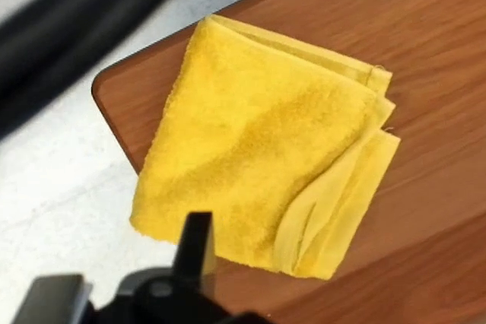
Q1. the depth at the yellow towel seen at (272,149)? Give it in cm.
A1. roughly 40.5 cm

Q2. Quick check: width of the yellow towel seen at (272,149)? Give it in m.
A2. roughly 0.166 m

